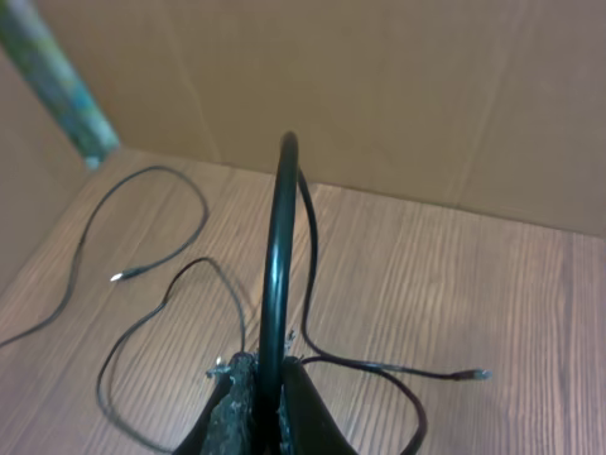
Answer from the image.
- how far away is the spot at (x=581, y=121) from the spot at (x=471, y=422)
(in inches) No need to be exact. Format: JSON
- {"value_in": 13}
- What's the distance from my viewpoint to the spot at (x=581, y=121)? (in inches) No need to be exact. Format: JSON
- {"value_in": 17}
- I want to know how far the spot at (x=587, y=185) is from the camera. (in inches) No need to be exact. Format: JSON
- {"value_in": 19}
